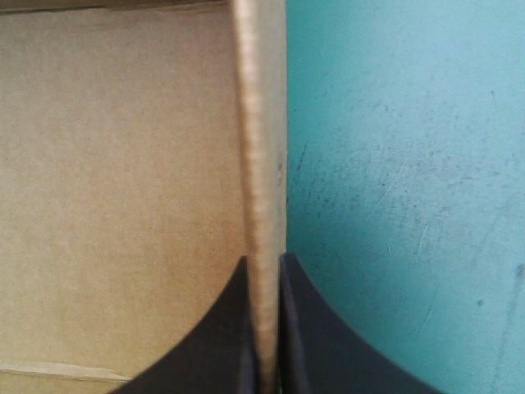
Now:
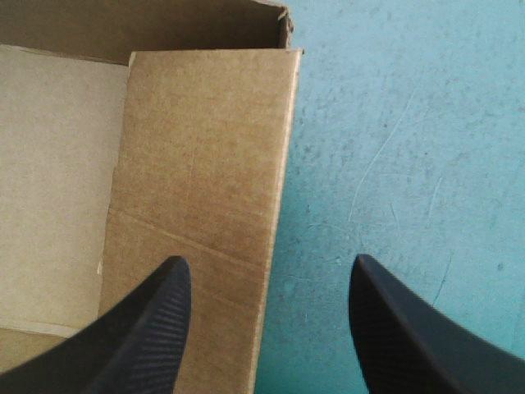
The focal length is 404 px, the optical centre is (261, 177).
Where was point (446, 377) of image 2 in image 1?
on the gripper
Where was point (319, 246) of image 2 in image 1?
[332, 271]
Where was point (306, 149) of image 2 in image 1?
[325, 200]
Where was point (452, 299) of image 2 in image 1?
[439, 325]
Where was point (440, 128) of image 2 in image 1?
[428, 187]
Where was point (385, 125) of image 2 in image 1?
[383, 184]
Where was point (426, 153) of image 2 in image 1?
[416, 205]
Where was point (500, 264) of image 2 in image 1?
[483, 300]
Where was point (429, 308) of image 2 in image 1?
on the gripper
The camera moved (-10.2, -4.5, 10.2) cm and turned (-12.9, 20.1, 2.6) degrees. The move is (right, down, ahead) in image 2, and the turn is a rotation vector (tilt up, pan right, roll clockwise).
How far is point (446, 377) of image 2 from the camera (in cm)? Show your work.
Same point in image 1: it moves with the camera, so can't triangulate
Estimated depth ≈ 6.3 cm
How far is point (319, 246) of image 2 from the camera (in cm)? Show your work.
Same point in image 1: (332, 271)
Lens distortion: small
Without the rotation = (332, 271) rotated by (12.9, -20.1, -2.6) degrees = (190, 178)
Disparity in x = 190 − 319 = -129 px
Pixels from centre = 190 − 261 = -71 px
Depth = (focal length × move right − pixels from centre × move ahead) ÷ disparity = (404 × (-10.2) − (-71) × 10.2) ÷ (-129) = (-4120.8 − (-724.2)) ÷ (-129) = -3396.6 ÷ (-129) = 26.3 cm
